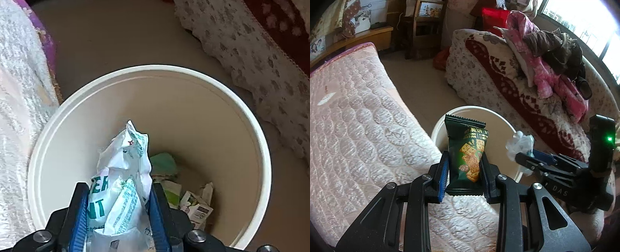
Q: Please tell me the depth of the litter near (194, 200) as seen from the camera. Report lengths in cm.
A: Looks like 37.2 cm.
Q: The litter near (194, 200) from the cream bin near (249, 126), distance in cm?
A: Looks like 17.5 cm.
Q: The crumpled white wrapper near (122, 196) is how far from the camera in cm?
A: Roughly 10.1 cm.
